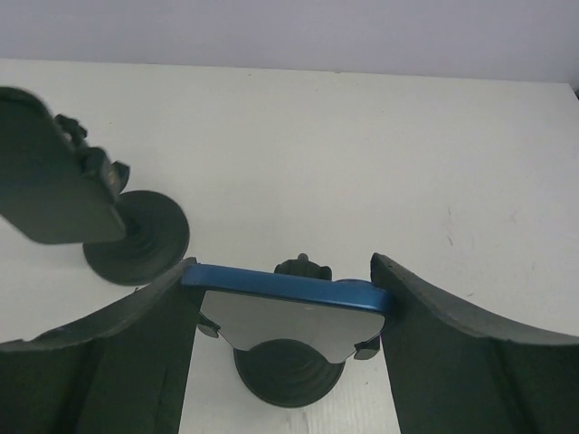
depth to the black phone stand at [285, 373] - 0.334 m
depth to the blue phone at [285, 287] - 0.109 m
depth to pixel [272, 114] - 0.498 m
